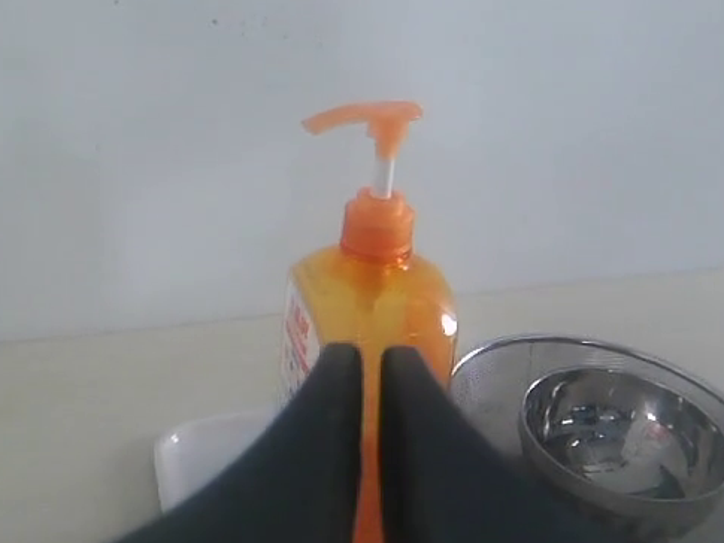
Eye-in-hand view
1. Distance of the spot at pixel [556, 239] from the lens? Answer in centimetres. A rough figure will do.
78 centimetres
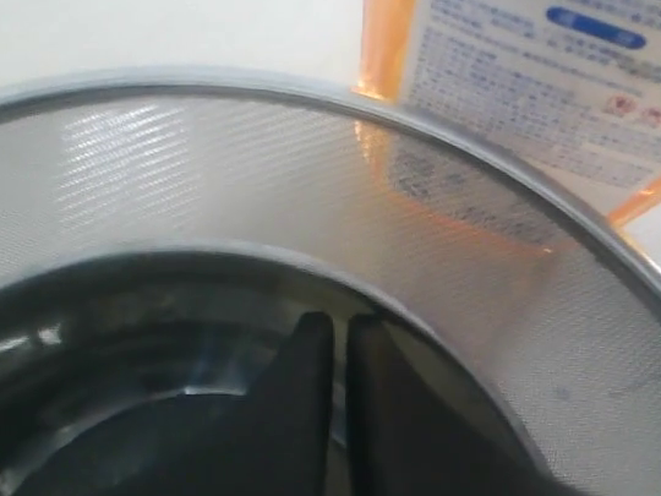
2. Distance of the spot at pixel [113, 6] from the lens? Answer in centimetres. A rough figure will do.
24 centimetres
